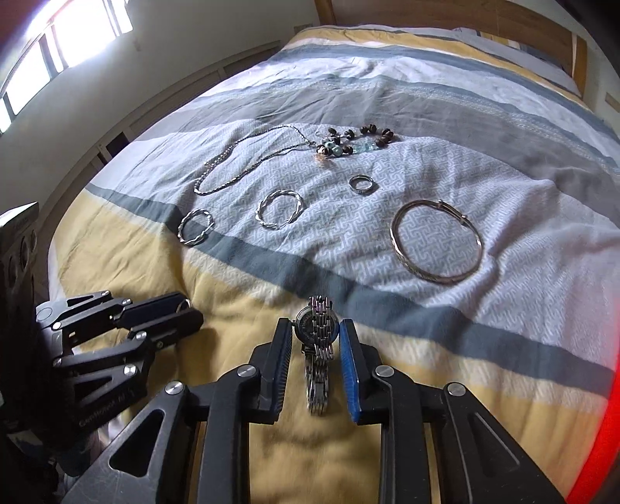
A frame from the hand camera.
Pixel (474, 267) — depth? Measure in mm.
129
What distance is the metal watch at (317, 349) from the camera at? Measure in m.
0.11
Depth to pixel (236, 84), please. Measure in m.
0.58
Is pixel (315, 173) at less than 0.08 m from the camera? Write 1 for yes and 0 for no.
0
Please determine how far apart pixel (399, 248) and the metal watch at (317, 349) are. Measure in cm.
8
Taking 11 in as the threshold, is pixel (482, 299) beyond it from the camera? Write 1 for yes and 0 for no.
0
